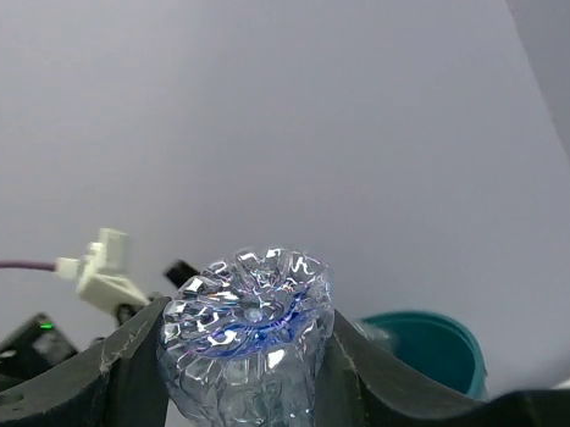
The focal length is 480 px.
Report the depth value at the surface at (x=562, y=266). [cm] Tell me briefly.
The surface at (x=562, y=266) has a depth from the camera of 70.8 cm.
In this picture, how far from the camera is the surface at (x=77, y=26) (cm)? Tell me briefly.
The distance between the lens and the surface at (x=77, y=26) is 54.5 cm.
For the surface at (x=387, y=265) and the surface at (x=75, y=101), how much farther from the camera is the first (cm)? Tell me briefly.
The front-to-back separation from the surface at (x=75, y=101) back to the surface at (x=387, y=265) is 10.5 cm.
